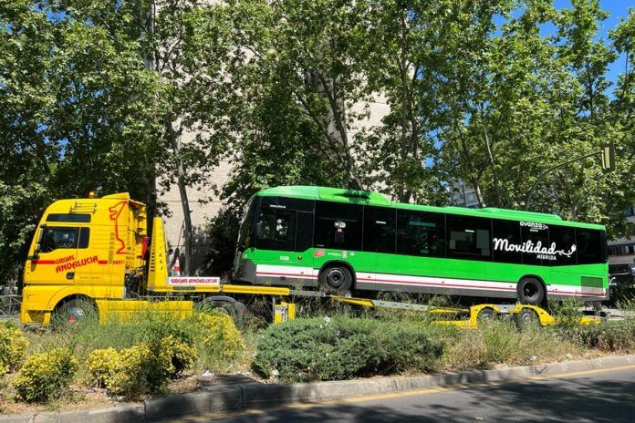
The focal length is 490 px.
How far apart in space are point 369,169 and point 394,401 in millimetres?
17706

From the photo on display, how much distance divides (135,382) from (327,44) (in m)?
16.1

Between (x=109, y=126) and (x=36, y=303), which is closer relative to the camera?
(x=36, y=303)

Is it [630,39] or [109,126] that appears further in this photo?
[630,39]

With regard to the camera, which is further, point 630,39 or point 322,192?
point 630,39

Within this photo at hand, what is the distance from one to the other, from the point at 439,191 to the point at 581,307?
9.85 m

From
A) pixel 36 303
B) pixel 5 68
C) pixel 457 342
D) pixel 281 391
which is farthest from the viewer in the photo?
pixel 5 68

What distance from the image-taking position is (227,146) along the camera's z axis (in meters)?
21.1

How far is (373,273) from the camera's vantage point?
13727 millimetres

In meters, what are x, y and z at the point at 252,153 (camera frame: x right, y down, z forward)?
(-2.64, -2.34, 19.98)

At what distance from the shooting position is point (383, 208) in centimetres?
1443

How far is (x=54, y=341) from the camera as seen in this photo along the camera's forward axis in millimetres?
7051

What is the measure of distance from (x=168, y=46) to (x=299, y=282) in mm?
12895

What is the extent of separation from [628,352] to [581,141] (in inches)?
572

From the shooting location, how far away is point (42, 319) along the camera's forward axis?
38.4 feet

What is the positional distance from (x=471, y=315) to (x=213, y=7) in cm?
1552

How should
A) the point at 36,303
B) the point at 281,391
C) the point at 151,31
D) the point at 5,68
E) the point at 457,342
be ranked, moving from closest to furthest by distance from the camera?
the point at 281,391
the point at 457,342
the point at 36,303
the point at 5,68
the point at 151,31

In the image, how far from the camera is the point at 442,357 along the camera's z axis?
7.68m

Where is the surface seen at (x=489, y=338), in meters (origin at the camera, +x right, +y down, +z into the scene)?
(2.82, 2.09, 8.10)

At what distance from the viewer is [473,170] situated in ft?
72.7

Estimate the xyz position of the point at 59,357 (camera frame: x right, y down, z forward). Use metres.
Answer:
(-2.85, 1.62, 5.46)

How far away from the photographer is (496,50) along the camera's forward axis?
60.0ft

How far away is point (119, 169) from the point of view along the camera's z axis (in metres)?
18.9
